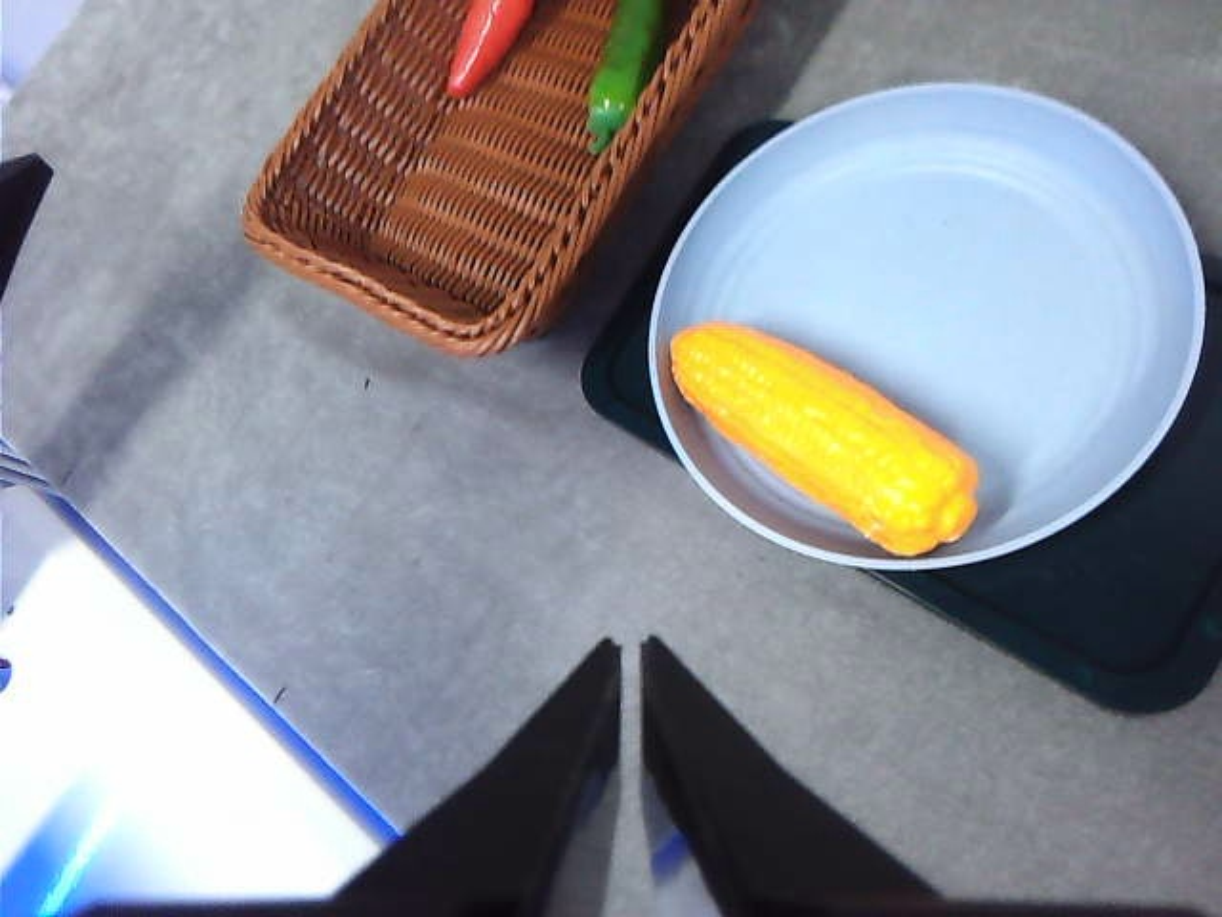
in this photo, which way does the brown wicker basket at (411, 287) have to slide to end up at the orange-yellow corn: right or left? right
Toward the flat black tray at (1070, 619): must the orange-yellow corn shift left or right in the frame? right
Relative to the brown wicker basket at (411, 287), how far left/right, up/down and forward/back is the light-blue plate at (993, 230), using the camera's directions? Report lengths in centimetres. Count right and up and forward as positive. (25.3, 1.0, -6.4)
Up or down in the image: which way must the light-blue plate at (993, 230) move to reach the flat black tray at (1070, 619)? down
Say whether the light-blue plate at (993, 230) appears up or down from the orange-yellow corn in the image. up
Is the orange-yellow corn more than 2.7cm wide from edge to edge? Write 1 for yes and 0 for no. 1
